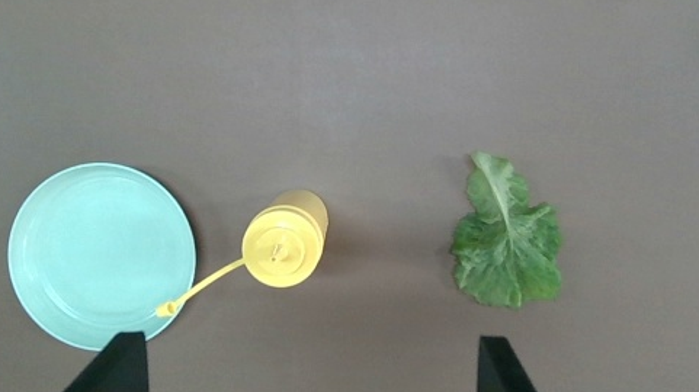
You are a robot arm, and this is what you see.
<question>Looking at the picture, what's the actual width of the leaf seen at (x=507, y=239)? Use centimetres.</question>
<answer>Around 11.1 cm, I'd say.</answer>
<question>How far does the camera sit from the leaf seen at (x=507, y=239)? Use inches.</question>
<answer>23.0 in or so.</answer>
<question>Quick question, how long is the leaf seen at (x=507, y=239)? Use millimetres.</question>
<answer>It's 156 mm long.</answer>
